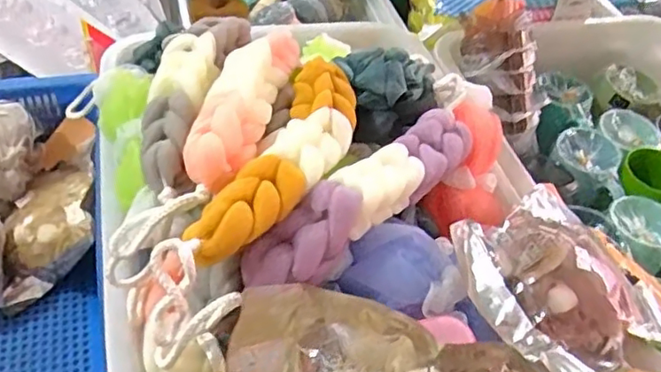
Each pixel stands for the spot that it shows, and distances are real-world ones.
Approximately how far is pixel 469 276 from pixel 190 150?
0.824ft

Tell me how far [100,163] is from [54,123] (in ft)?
0.594

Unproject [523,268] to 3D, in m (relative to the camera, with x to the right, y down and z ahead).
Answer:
(0.155, 0.067, 0.497)

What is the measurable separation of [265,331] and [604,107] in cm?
74.8

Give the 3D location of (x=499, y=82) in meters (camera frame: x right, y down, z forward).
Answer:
(0.219, -0.134, 0.799)

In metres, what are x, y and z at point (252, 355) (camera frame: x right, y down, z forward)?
(-0.036, 0.078, 0.283)

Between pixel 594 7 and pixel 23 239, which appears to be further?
pixel 594 7

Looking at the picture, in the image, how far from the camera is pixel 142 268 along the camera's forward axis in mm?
505

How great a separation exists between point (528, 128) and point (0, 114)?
642 mm

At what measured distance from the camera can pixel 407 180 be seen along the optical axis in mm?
514

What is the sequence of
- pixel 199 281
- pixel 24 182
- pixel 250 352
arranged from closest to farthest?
pixel 250 352 < pixel 199 281 < pixel 24 182

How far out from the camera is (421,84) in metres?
0.625

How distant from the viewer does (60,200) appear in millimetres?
673

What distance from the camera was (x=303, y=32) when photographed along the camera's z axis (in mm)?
820

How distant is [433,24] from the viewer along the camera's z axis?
0.878m

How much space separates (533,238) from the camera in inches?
19.84

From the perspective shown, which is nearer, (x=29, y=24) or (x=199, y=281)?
(x=199, y=281)

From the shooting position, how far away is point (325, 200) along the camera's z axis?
0.479 meters

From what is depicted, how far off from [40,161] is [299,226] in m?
0.424

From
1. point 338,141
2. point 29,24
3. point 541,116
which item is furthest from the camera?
point 541,116

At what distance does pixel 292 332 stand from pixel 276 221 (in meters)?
0.183

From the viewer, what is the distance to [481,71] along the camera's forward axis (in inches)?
31.83

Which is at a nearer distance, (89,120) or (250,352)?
(250,352)
